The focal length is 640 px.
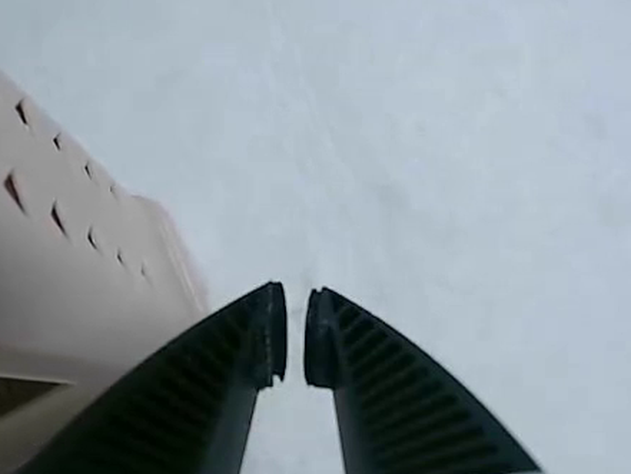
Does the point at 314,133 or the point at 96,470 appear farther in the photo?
the point at 314,133

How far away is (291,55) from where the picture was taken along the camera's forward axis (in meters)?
0.247

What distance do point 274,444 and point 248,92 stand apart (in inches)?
5.02

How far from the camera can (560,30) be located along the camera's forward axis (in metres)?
0.236

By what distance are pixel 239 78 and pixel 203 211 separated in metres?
0.055

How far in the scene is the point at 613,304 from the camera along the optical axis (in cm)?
20.5

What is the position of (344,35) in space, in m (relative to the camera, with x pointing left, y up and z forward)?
(-0.011, 0.078, 0.247)

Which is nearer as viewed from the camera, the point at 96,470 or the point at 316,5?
the point at 96,470

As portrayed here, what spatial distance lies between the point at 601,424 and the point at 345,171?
0.116 meters

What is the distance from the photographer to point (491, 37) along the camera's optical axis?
9.39 inches

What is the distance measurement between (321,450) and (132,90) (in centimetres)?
15.1

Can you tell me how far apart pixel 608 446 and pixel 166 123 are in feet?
0.611

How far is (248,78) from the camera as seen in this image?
0.247 metres

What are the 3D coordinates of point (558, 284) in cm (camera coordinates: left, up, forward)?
(-7.9, -1.5, 20.9)

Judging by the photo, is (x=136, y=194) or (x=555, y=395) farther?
(x=136, y=194)

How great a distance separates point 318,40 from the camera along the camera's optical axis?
0.248m

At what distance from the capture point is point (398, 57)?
24.1 centimetres

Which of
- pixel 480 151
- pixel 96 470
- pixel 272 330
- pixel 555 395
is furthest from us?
pixel 480 151

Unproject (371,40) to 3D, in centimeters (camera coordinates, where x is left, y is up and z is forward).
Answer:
(-2.1, 7.5, 24.5)

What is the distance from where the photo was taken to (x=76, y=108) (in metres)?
0.253

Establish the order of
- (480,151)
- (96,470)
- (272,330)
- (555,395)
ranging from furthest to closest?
(480,151)
(555,395)
(272,330)
(96,470)

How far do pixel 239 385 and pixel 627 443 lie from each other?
5.49 inches

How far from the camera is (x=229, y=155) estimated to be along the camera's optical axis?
0.782 feet
